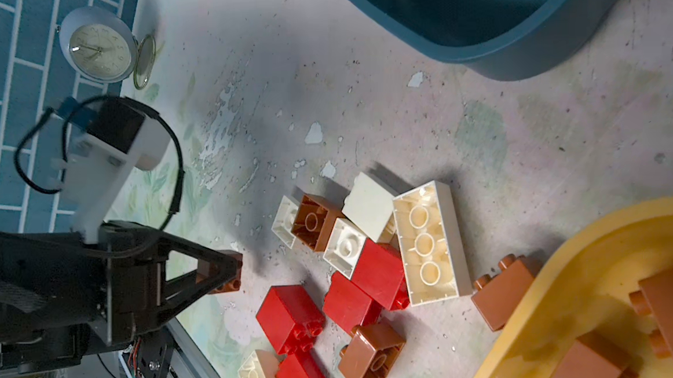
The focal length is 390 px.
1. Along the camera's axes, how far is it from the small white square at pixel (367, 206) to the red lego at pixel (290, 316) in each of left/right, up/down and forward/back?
6 cm to the left / 7 cm down / 2 cm forward
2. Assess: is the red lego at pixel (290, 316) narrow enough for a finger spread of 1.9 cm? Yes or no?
no
